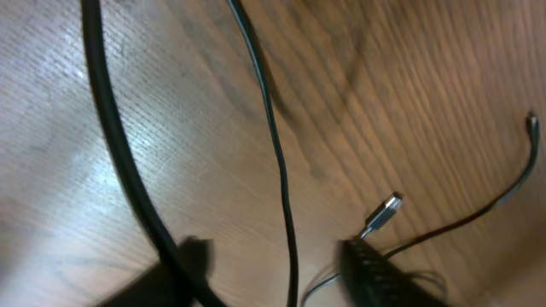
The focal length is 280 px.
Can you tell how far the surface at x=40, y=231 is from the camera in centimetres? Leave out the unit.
21.2

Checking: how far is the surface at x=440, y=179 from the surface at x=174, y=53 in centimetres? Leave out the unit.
23.8

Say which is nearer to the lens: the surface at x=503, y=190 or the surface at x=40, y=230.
surface at x=40, y=230

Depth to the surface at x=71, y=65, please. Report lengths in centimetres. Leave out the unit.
14.7

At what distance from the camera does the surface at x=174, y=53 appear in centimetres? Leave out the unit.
15.2

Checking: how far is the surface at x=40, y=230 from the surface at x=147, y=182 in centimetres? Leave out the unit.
9.7

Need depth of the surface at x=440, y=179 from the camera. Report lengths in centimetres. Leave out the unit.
24.7

